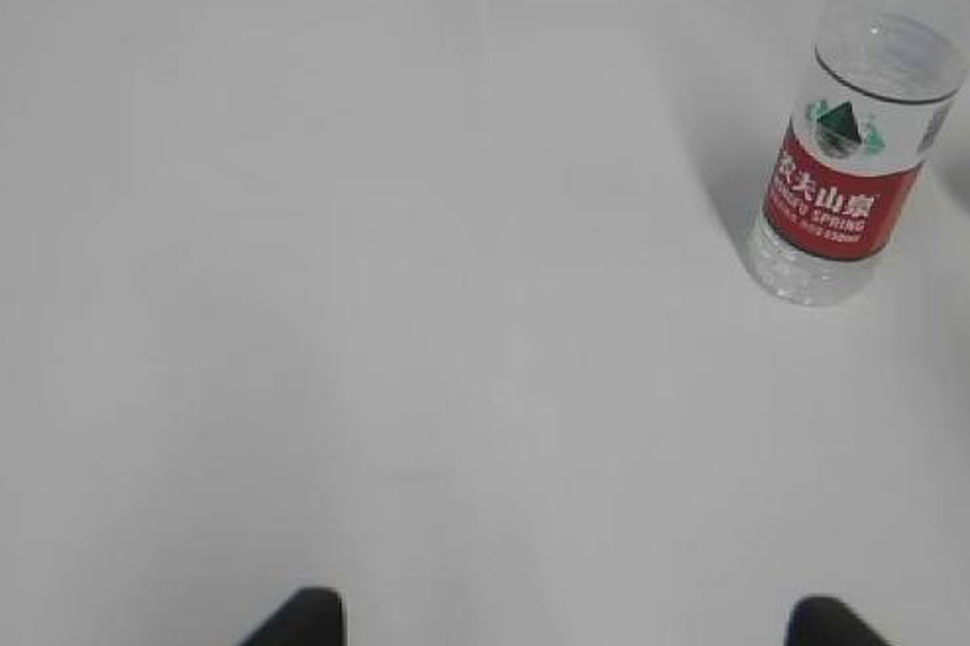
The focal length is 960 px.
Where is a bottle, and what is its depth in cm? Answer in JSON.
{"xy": [902, 26], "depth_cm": 36.6}
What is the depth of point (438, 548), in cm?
37.3
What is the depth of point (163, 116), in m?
0.546
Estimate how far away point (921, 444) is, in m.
0.414
